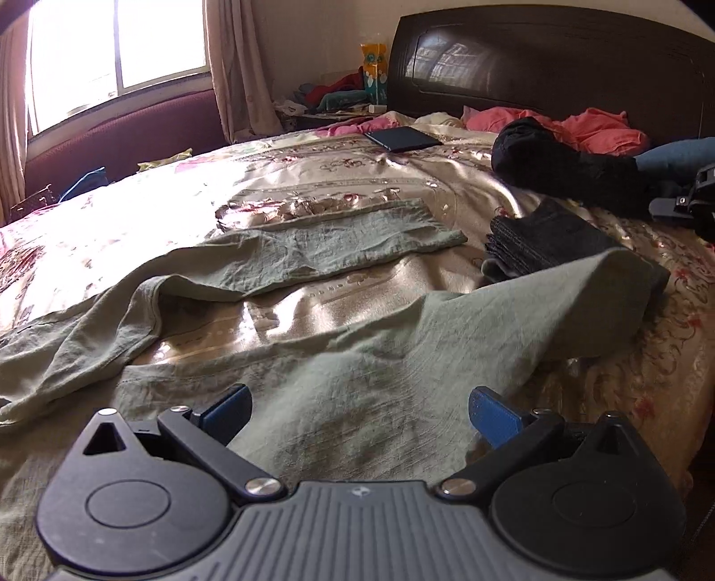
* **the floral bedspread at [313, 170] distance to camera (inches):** 25.9
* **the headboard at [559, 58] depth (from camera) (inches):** 27.6
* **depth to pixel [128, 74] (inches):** 56.2
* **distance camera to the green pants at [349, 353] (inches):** 9.8
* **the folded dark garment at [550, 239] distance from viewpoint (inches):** 13.9
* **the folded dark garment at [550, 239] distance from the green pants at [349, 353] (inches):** 11.3
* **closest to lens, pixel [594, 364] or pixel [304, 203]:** pixel [594, 364]
